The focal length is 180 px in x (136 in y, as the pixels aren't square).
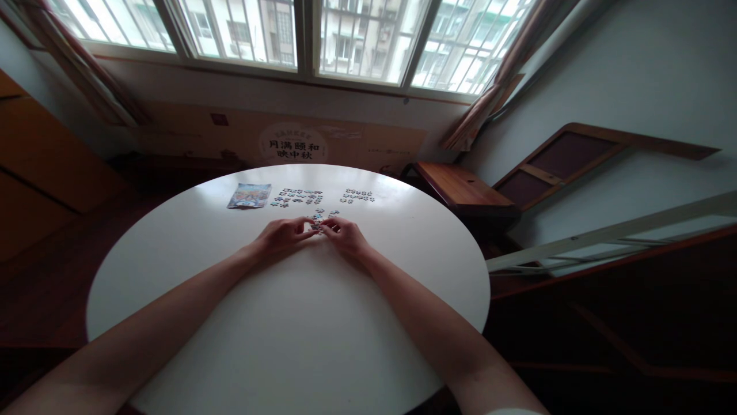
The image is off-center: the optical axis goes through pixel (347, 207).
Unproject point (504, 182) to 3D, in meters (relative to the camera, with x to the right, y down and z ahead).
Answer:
(1.091, -0.230, 1.267)

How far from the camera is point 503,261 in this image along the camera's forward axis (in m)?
0.858

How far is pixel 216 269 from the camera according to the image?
0.924ft

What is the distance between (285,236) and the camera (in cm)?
35.1

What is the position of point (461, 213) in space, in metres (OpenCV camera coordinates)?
(0.699, 0.044, 1.115)

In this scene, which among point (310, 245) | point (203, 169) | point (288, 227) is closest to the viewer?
point (288, 227)

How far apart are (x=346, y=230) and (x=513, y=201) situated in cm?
132.4

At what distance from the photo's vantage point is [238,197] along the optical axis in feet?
1.651

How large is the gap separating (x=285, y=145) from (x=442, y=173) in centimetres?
125.1

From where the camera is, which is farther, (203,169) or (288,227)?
(203,169)

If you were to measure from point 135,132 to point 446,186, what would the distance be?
2161 millimetres

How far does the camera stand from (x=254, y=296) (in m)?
0.295

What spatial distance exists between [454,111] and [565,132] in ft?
2.273

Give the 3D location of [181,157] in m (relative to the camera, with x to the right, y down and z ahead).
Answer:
(-1.313, -0.533, 1.449)

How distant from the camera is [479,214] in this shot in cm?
113.9

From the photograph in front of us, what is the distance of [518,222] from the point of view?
3.734 feet

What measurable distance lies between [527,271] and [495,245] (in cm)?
24.6

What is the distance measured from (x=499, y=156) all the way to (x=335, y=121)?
1.237 m

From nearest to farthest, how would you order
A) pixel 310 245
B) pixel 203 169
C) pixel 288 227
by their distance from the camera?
pixel 288 227
pixel 310 245
pixel 203 169

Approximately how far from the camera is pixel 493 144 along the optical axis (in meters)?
1.350

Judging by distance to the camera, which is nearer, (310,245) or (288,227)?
(288,227)

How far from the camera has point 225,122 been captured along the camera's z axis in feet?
4.282
